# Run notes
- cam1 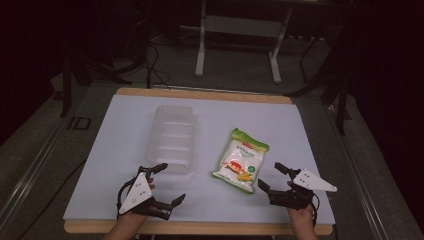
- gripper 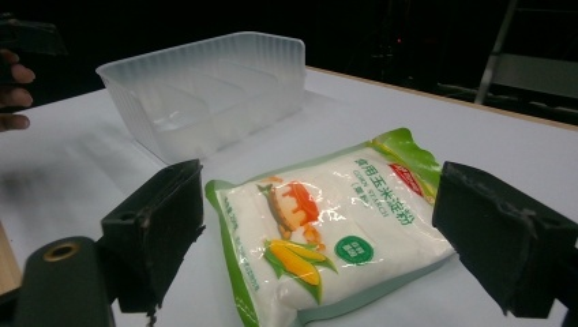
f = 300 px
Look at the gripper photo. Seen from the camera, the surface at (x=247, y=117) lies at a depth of 0.357 m.
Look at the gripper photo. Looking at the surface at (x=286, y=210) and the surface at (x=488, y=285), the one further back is the surface at (x=286, y=210).
